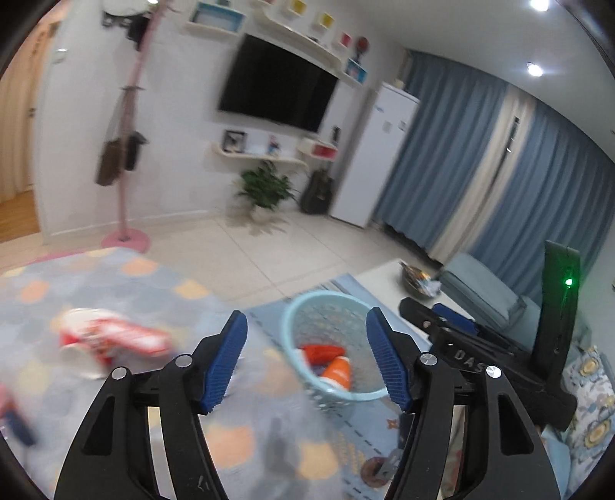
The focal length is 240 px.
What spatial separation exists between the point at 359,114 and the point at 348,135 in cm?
30.5

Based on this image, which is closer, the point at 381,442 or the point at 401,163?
the point at 381,442

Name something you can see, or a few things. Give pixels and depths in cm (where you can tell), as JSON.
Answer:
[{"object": "blue sofa", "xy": [484, 289], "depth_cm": 148.7}, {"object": "light blue mesh basket", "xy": [296, 319]}]

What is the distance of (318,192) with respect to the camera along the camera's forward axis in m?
2.531

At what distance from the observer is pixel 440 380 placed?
0.062 m

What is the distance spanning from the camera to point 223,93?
126.1 cm

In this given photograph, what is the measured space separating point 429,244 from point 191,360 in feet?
9.358

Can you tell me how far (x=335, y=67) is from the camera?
1.693 metres

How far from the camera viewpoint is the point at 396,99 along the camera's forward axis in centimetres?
196.2

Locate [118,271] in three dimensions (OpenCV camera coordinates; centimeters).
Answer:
(-26.4, 2.4, 25.3)

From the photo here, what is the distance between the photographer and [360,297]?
969 mm

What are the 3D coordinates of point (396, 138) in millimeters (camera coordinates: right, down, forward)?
(943, -1234, 2182)

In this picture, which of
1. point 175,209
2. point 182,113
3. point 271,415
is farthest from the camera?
point 175,209

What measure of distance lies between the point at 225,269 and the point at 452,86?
9.953ft

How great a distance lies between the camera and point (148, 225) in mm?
1481

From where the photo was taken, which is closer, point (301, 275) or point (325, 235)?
point (301, 275)

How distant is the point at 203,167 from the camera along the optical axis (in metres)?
1.581

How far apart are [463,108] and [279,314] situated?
2843 mm
